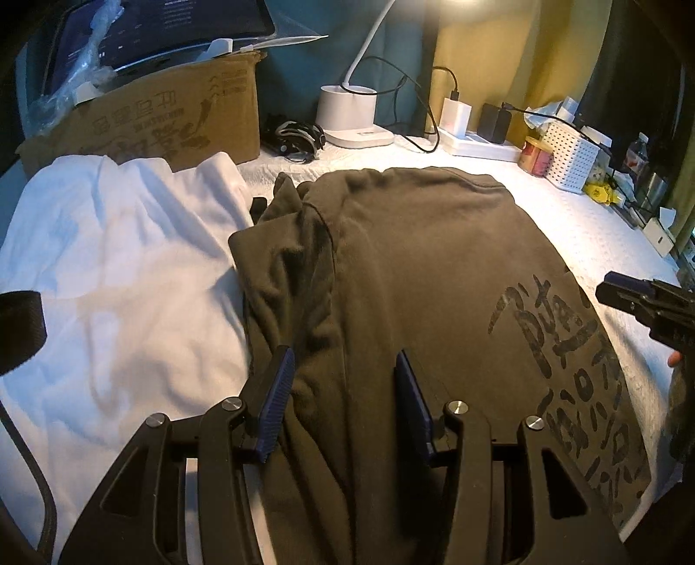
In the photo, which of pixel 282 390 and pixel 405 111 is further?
pixel 405 111

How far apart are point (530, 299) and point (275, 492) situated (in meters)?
0.19

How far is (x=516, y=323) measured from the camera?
14.5 cm

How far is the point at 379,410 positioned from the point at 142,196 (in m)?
0.20

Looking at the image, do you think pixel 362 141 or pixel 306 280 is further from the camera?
pixel 362 141

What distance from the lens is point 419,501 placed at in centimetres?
7.9

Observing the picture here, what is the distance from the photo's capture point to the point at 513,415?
0.347 feet

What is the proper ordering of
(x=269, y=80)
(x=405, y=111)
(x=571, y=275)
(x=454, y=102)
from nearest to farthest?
(x=571, y=275), (x=269, y=80), (x=454, y=102), (x=405, y=111)

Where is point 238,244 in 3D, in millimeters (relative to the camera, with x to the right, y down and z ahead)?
(-55, -22, 129)

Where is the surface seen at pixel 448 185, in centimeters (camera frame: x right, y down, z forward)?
(9.8, -9.6, 22.8)

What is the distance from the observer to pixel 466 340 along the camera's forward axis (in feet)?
0.44

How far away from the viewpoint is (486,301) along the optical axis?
154mm

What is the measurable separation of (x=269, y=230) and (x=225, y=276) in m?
0.04

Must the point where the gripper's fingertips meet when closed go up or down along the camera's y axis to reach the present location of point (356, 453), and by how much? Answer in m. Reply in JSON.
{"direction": "down", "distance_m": 0.031}

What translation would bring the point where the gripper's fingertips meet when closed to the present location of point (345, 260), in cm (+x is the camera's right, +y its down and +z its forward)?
(0.0, -4.9, 1.8)

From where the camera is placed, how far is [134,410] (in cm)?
8.0

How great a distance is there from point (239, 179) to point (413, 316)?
0.513 ft

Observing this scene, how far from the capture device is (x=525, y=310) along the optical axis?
0.500ft

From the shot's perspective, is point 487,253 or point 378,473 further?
point 487,253

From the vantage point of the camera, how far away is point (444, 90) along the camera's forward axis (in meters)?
0.32

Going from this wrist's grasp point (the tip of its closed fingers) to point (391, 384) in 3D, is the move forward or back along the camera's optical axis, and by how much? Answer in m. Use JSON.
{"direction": "back", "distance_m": 0.019}

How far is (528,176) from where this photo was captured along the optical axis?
0.36 meters

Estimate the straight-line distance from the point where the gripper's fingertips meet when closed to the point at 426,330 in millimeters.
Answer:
45

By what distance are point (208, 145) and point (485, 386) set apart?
0.31m

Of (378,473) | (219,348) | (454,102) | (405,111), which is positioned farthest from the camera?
(405,111)

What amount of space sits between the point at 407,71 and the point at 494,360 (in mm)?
411

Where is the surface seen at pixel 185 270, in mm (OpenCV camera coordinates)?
(-95, -9, 137)
